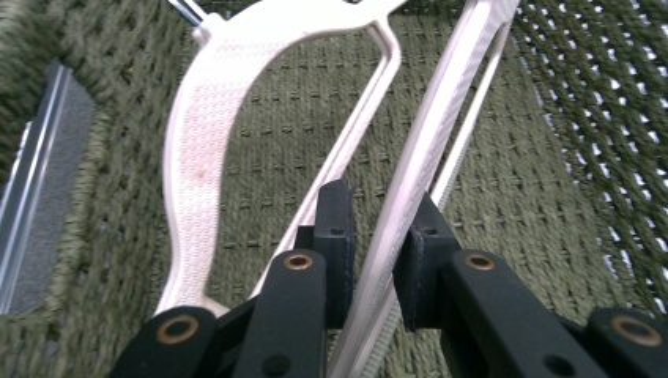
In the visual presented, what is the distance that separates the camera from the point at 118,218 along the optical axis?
142 millimetres

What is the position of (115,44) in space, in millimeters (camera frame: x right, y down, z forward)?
(-93, -61, 144)

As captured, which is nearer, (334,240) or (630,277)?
(334,240)

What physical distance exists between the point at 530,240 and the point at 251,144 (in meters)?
0.176

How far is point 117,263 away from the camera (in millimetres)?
139

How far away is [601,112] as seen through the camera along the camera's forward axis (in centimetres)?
19.9

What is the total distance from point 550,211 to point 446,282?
6.66 inches

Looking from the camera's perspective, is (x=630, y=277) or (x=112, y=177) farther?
(x=630, y=277)

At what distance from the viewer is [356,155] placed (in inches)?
8.44

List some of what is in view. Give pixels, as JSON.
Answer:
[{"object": "pale hanger", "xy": [440, 134]}]

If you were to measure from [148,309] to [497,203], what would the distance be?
0.200 meters

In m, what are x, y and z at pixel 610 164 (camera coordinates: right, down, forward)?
(0.158, -0.014, 0.194)

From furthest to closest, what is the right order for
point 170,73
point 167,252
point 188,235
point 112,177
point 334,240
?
point 170,73 > point 167,252 > point 112,177 > point 188,235 > point 334,240

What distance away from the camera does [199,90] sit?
96 millimetres

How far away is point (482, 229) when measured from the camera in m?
0.199

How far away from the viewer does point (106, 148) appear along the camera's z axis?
13.4 cm

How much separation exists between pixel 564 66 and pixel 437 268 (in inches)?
8.66

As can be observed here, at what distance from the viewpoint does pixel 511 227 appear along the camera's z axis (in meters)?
0.200
